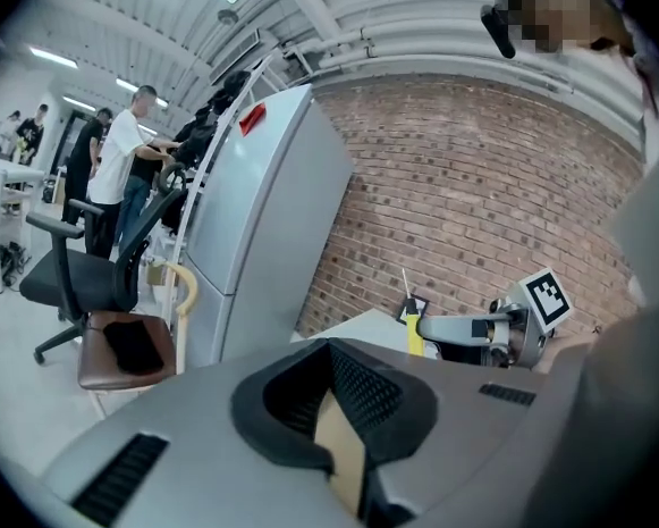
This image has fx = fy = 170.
1. Could you figure out which of the screwdriver at column 414, row 333 and pixel column 408, row 166 is farther away?
pixel column 408, row 166
2. Determine the distance from pixel column 381, row 173 to the screwdriver at column 414, row 333. (Unit: centimeters)
98.8
3. How much distance separates the camera from pixel column 479, row 202, in centimeters?
66.8
4. Could you figure out which of pixel column 231, row 160 and pixel column 381, row 173 is farther away?
pixel column 381, row 173
